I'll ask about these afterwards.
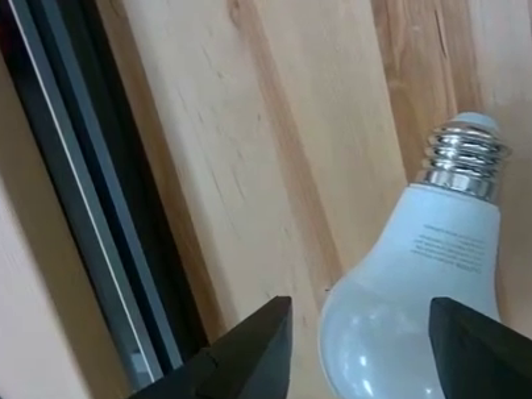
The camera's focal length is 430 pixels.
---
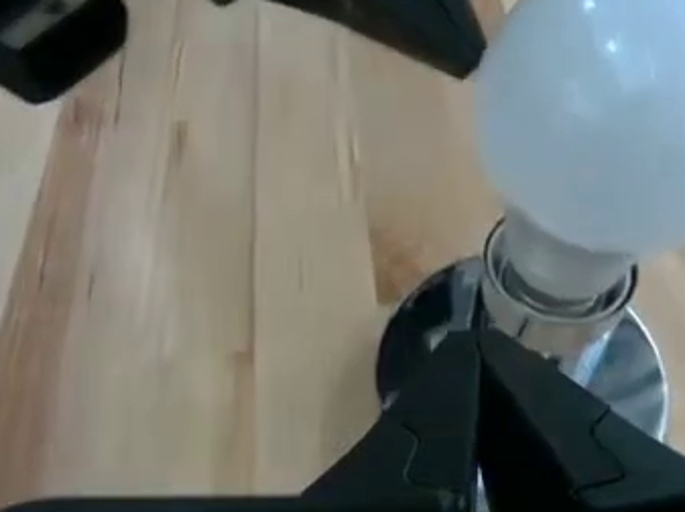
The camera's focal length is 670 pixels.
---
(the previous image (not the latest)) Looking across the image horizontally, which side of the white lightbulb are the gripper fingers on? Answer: left
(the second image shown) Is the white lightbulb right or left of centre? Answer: right
